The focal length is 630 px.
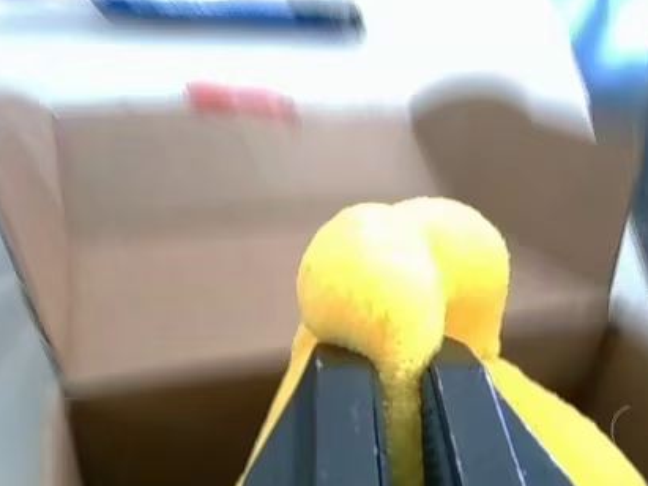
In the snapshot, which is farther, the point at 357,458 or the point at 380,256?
the point at 380,256

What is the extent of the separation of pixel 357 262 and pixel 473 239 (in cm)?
2.9

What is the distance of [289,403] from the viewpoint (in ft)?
0.245

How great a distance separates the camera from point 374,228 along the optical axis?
93mm

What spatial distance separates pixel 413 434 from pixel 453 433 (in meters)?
0.011

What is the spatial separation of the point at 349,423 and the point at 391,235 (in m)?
0.033

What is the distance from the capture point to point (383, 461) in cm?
6.3

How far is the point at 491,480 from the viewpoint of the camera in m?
0.060

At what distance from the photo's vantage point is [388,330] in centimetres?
7.9

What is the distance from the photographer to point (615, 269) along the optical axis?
0.681 feet

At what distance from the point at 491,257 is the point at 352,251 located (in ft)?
0.103

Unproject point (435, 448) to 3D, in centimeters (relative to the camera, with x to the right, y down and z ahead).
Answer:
(1.2, 2.3, 6.8)

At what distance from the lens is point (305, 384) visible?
0.253 feet

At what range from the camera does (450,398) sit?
0.070 m

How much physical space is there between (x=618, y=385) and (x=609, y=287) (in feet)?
0.107

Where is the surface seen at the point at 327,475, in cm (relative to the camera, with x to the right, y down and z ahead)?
(0.0, 2.3, 6.0)

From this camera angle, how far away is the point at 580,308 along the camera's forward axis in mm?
197

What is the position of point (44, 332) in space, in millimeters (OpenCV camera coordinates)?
(-66, 21, 148)

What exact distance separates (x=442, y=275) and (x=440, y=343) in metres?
0.017
